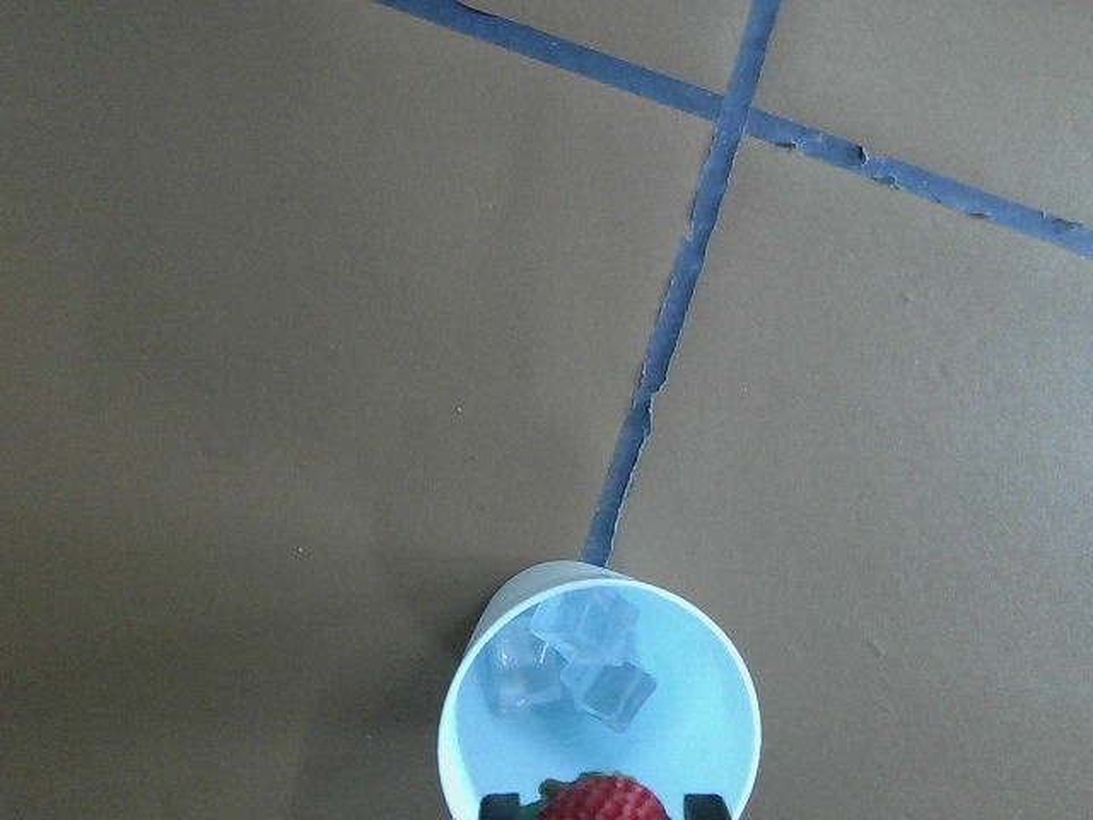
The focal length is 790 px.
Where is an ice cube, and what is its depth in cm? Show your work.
Location: (586, 624)
Edge pixels: (531, 621), (632, 628)
Size in pixels = sqrt((632 - 531)**2 + (628 - 621)**2) = 101 px
True size ~ 3.3 cm
Depth = focal length * true size / size in pixels = 790 * 3.3 / 101 = 25.8 cm
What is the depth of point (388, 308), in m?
0.267
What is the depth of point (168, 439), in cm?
26.0
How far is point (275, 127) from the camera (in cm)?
26.3
